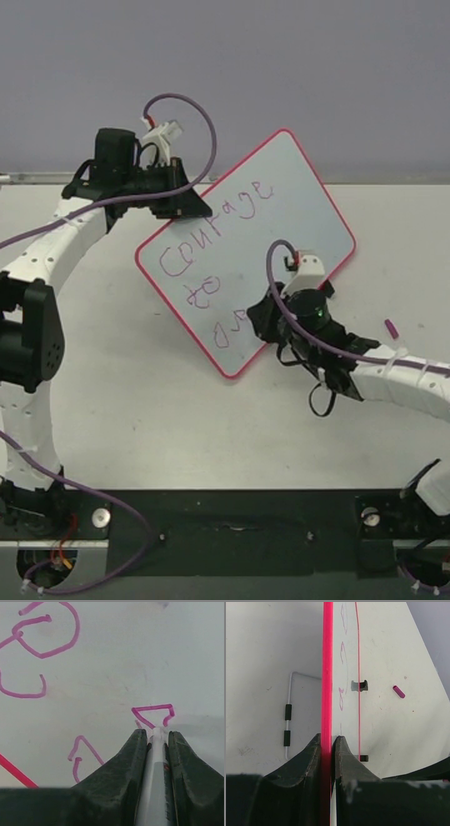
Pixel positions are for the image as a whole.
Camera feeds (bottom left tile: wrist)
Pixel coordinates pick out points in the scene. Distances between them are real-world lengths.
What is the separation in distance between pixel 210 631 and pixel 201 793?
113 mm

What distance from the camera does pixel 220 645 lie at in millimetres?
158

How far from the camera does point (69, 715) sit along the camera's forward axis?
0.19 metres

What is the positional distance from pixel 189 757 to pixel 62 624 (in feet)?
0.35

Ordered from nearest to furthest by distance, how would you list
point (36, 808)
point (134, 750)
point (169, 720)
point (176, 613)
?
point (36, 808) → point (134, 750) → point (176, 613) → point (169, 720)

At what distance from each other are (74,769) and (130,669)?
80 mm

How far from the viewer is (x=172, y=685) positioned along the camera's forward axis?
6.78 inches

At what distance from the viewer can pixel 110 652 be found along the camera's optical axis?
0.17 metres

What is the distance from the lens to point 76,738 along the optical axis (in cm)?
19.7

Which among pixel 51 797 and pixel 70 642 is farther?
pixel 70 642

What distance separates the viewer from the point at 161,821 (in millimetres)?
77

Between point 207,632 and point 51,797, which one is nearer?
point 51,797

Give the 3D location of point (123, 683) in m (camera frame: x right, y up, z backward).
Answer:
(0.007, 0.018, -0.177)

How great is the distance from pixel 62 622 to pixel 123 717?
0.07m

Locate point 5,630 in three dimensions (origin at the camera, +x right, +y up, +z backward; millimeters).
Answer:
(-58, 46, -174)

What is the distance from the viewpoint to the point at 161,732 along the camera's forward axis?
177 millimetres

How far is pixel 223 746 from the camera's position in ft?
0.60
